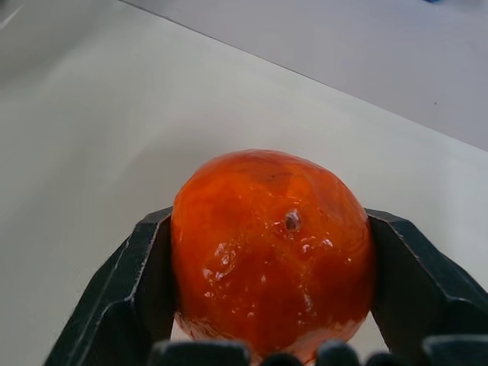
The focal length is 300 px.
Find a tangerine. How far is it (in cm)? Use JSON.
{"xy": [271, 248], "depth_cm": 6.4}
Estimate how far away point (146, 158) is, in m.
0.145
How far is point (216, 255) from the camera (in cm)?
6.6
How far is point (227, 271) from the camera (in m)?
0.065
